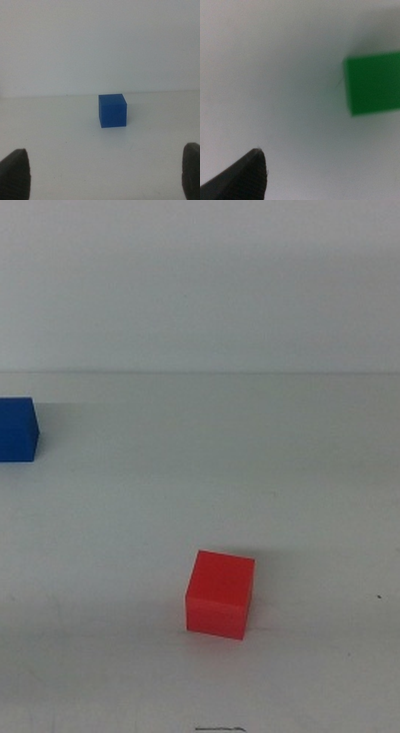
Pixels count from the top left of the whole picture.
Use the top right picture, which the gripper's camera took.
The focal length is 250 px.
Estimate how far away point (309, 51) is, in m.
0.258
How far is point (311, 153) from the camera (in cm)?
27.0
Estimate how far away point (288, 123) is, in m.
0.266
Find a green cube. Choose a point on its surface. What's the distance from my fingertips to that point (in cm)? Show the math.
Where the fingertips would meet: at (340, 168), depth ≈ 11.9 cm
Green cube: at (375, 82), depth ≈ 21.1 cm
Ahead = object depth - fingertip depth = 21.1 - 11.9 = 9.2 cm
Right of the fingertips ≈ 3.6 cm
Down from the fingertips ≈ -4.8 cm
Straight-line distance = √(ahead² + right² + down²) = √(9.2² + 3.6² + (-4.8)²) = 11.0 cm
